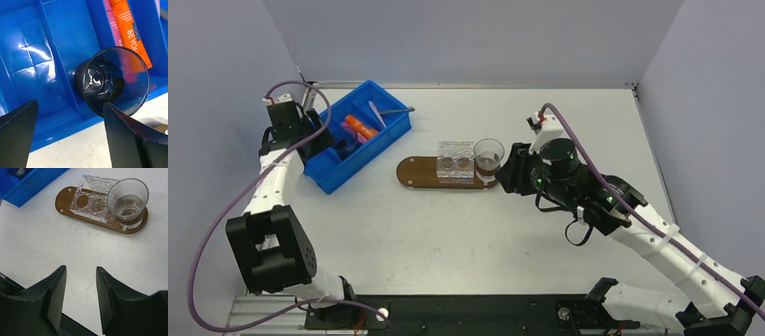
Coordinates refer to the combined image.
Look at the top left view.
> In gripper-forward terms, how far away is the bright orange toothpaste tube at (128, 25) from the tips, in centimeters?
17 cm
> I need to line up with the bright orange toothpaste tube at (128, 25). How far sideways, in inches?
right: 4 in
